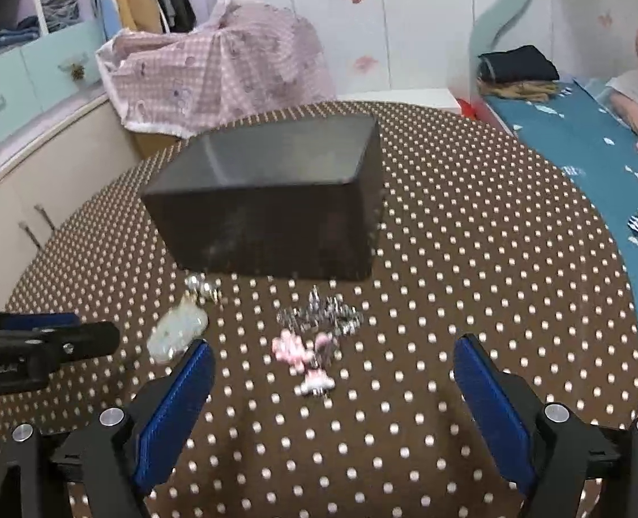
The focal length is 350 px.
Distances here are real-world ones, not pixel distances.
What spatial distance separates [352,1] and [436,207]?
4.813ft

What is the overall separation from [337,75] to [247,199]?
1.542m

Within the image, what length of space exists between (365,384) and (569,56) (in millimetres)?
1824

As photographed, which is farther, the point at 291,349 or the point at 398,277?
the point at 398,277

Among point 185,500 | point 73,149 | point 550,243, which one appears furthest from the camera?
point 73,149

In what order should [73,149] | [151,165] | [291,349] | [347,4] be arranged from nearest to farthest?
[291,349] < [151,165] < [73,149] < [347,4]

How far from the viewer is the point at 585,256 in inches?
7.11

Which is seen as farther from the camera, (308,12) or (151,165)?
(308,12)

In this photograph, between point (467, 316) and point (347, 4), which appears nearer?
point (467, 316)

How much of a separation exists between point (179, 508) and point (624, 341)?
0.239m

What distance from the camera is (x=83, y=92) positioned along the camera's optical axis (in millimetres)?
879

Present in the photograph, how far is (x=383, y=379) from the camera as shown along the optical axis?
157 millimetres

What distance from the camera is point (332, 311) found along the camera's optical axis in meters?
0.191

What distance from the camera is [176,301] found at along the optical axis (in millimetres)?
224

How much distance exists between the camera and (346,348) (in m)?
0.175

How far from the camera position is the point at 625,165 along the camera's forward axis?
2.336ft

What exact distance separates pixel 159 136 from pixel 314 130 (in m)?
1.007

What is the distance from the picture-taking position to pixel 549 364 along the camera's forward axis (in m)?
0.139

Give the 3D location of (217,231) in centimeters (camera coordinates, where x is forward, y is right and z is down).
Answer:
(20.7, -6.2, -1.6)

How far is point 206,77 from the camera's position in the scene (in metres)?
0.822

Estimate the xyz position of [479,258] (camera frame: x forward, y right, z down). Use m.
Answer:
(0.202, 0.100, 0.000)

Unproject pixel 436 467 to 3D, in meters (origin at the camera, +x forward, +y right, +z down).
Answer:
(0.120, 0.048, 0.086)

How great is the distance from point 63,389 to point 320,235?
202 mm
